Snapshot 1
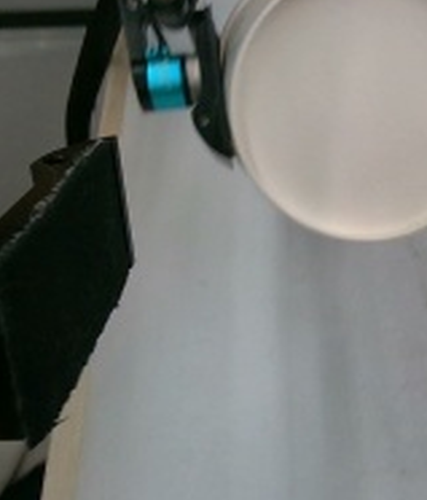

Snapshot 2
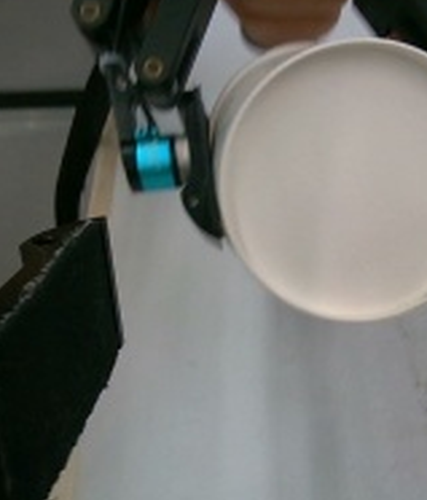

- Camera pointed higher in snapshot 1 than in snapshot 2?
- no
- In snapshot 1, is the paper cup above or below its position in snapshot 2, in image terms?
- above
